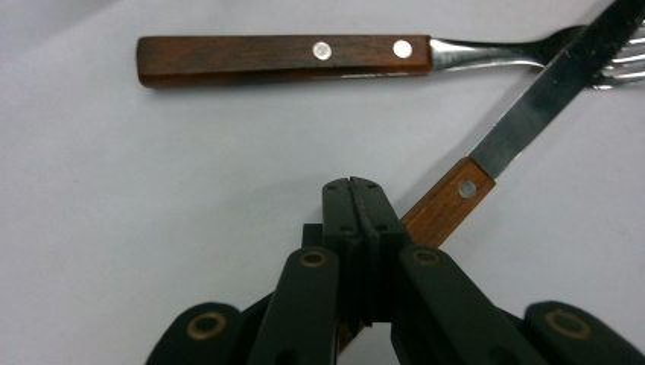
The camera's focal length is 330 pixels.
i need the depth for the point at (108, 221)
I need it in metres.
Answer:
0.111 metres
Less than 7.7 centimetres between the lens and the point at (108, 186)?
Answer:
no
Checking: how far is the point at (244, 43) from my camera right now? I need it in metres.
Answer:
0.110 metres
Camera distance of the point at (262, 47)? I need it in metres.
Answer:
0.110 metres
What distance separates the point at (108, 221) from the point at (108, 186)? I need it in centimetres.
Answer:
1.2 centimetres
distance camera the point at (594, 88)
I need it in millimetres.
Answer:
121 millimetres
